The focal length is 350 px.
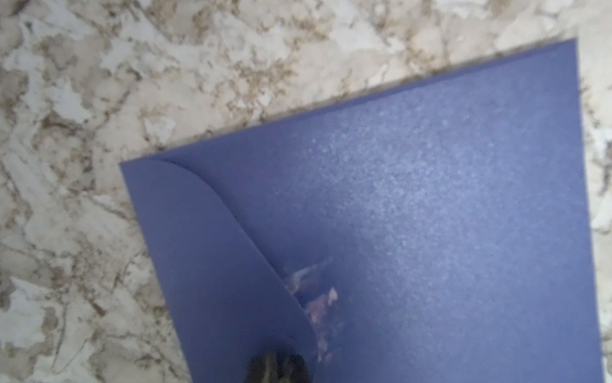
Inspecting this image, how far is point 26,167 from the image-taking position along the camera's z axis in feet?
0.256

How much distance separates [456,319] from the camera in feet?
0.301

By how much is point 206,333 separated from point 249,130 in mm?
48

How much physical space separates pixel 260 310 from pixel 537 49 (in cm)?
8.2

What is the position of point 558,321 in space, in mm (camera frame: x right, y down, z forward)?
(60, 29, 94)

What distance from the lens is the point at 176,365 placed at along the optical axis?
91 mm

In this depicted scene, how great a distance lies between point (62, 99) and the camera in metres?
0.075

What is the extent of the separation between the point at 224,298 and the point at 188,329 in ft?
0.043

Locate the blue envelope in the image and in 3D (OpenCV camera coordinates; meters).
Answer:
(415, 257), at (0.025, 0.014, 0.088)

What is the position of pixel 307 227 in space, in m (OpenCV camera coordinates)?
(0.000, 0.008, 0.084)

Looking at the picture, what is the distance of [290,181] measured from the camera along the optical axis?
8.2 cm

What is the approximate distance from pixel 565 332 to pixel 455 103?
6.0cm

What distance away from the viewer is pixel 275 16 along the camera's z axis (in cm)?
7.5

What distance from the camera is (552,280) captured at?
0.301 ft

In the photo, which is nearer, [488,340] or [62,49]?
[62,49]

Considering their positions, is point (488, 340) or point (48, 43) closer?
point (48, 43)

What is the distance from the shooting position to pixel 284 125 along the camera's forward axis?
3.12 inches
